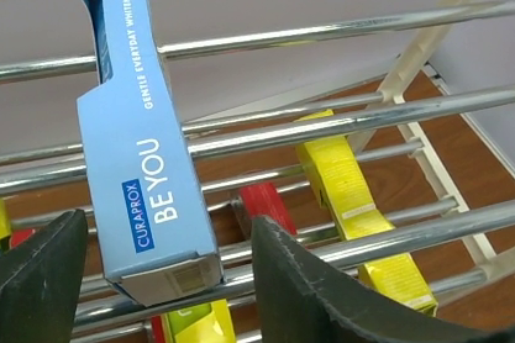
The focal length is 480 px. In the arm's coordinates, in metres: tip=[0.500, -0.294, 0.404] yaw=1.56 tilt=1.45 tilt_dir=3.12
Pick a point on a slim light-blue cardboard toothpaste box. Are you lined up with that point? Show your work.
Slim light-blue cardboard toothpaste box: at (159, 254)
Going straight down, the gripper lands at: (167, 224)
Error right in the image ≈ -0.002 m
Error up in the image ≈ -0.014 m
Image right, in the arm's axes = (cos(yaw), sin(yaw)) = (cos(1.56), sin(1.56)) = (0.011, 1.000)
Image up, in the arm's axes = (-sin(yaw), cos(yaw)) = (-1.000, 0.011)
Move = error right × image right + error up × image up = -0.002 × (0.011, 1.000) + (-0.014) × (-1.000, 0.011) = (0.014, -0.002) m
New position = tip + move = (0.500, -0.294) + (0.014, -0.002) = (0.514, -0.296) m
Length of the move = √(0.014² + (-0.002)²) = 0.014 m
Lined up (within 0.02 m)? 0.014 < 0.02, so yes
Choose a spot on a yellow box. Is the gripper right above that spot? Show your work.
Yellow box: at (339, 184)
Going straight down, the gripper lands at: (167, 224)
Error right in the image ≈ 0.125 m
Error up in the image ≈ 0.106 m
Image right, in the arm's axes = (cos(yaw), sin(yaw)) = (cos(1.56), sin(1.56)) = (0.011, 1.000)
Image up, in the arm's axes = (-sin(yaw), cos(yaw)) = (-1.000, 0.011)
Move = error right × image right + error up × image up = 0.125 × (0.011, 1.000) + 0.106 × (-1.000, 0.011) = (-0.105, 0.126) m
New position = tip + move = (0.500, -0.294) + (-0.105, 0.126) = (0.395, -0.168) m
Length of the move = √((-0.105)² + 0.126²) = 0.164 m
Lined up (within 0.02 m)? 0.164 ≥ 0.02, so no
